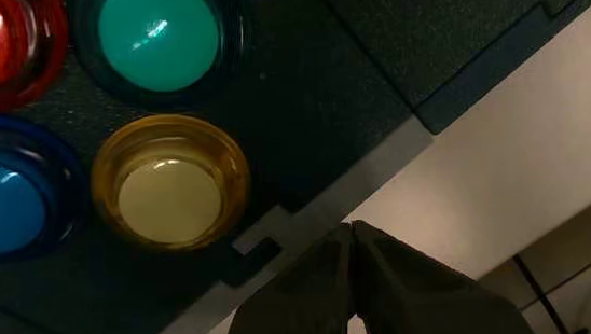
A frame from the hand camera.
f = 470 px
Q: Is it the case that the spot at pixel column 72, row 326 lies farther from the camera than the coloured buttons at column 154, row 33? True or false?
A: True.
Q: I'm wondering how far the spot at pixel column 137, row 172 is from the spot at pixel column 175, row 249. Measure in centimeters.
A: 2 centimeters.
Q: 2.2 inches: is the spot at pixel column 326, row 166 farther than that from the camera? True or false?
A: True.
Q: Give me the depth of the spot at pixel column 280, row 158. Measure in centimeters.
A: 11 centimeters.
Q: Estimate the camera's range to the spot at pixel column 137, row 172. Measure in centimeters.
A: 10 centimeters.
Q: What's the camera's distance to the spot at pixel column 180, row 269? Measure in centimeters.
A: 12 centimeters.
